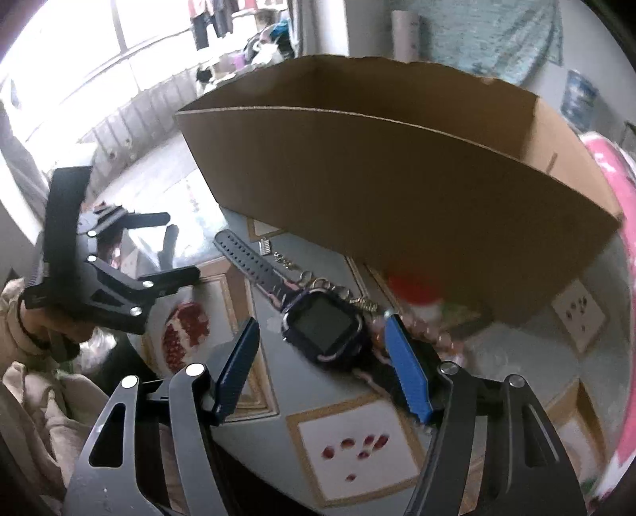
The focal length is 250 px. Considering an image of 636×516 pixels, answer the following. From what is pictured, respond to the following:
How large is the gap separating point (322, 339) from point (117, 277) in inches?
6.04

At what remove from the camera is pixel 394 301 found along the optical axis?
158 mm

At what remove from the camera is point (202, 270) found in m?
0.19

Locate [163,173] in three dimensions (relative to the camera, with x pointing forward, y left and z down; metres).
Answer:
(1.321, 1.098, -0.595)

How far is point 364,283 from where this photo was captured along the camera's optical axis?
170 millimetres

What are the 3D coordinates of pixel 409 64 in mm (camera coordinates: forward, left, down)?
(193, -93, -217)

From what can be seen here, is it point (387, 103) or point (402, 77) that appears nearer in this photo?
point (402, 77)

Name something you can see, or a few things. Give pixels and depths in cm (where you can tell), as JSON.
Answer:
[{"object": "pink bead bracelet", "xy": [433, 333]}, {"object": "brown cardboard box", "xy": [397, 190]}, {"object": "dark blue smartwatch", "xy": [324, 331], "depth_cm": 14.0}, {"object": "thin chain", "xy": [286, 260]}]

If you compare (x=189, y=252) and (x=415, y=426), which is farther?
(x=189, y=252)

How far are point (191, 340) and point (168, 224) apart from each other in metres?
0.15

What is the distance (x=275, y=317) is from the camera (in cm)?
16.0

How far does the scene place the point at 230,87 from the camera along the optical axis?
17.8 centimetres

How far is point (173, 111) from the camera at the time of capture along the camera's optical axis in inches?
65.42

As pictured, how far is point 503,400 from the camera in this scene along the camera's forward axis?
52mm

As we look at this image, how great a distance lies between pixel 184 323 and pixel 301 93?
293mm

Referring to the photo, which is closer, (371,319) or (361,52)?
(371,319)

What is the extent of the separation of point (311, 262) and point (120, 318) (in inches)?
5.83

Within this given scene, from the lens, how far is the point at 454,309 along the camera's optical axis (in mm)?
149
